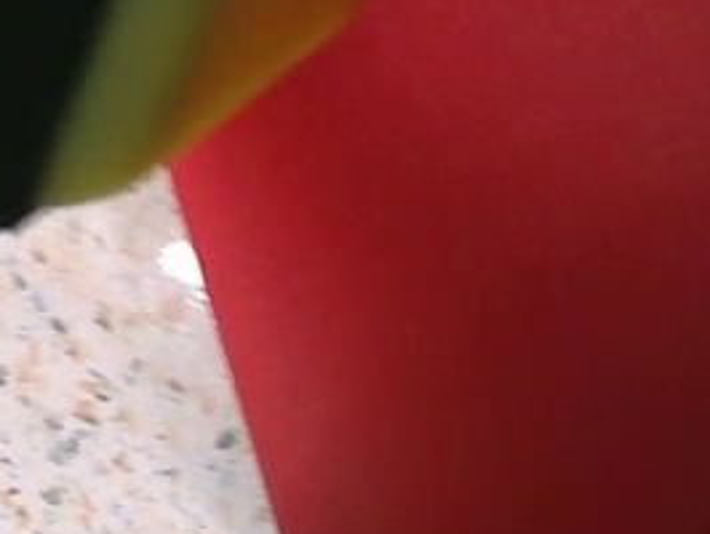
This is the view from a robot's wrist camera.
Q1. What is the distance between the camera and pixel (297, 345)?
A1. 3.9 inches

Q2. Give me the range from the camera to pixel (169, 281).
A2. 4.1 inches

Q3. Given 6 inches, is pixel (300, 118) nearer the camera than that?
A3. yes

